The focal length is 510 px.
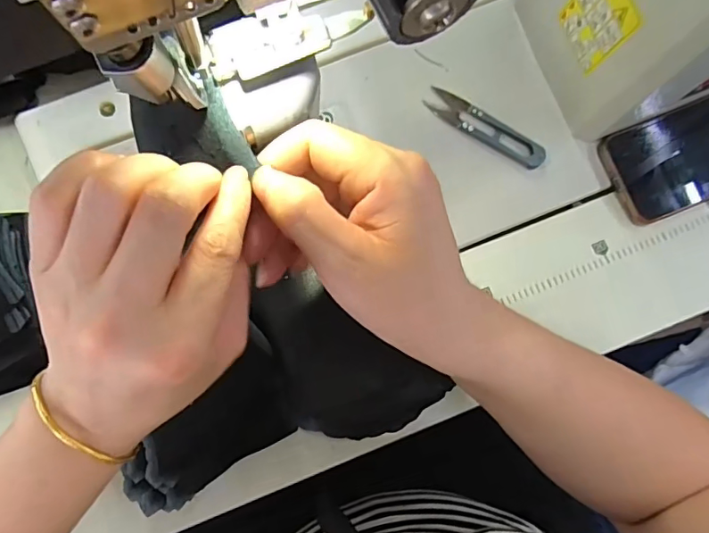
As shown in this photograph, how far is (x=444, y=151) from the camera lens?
41.9 centimetres

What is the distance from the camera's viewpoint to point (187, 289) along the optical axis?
0.578 ft

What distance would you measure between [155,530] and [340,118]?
33.9 cm

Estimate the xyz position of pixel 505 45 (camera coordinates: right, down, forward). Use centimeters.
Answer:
(11.9, -17.6, 44.1)

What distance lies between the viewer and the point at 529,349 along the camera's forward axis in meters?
0.242

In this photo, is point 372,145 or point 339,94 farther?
point 339,94

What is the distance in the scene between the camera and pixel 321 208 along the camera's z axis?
0.659 feet

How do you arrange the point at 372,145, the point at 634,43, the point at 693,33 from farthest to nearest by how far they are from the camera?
the point at 634,43, the point at 693,33, the point at 372,145

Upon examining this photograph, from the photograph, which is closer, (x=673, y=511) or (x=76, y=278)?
(x=76, y=278)

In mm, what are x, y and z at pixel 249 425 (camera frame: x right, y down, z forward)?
(-73, 110, 333)

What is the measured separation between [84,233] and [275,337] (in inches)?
7.29

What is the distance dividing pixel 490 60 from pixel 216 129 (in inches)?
11.54

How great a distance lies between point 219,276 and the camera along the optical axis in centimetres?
18.3

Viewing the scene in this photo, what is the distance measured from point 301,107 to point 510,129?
0.802 feet

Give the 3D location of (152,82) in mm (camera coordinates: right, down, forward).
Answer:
(-76, -67, 189)

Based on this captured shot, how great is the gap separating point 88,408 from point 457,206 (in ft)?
1.017

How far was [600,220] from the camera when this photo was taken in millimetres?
423

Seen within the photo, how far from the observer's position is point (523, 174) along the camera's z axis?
1.393ft

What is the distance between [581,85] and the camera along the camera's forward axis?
403 millimetres

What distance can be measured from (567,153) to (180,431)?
1.192 feet

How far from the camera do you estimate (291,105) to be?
227 millimetres

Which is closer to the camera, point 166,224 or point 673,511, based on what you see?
point 166,224

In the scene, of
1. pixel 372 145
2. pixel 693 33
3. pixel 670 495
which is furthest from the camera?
pixel 693 33
